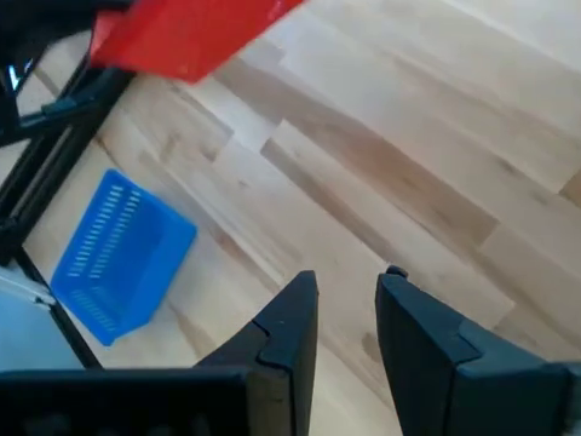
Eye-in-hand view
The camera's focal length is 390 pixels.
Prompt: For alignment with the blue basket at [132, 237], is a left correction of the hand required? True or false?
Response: True

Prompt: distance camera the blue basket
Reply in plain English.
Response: I'd estimate 18.1 inches.

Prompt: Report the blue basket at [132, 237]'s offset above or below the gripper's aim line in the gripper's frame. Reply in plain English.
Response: It's 4.9 inches down in the gripper's frame.

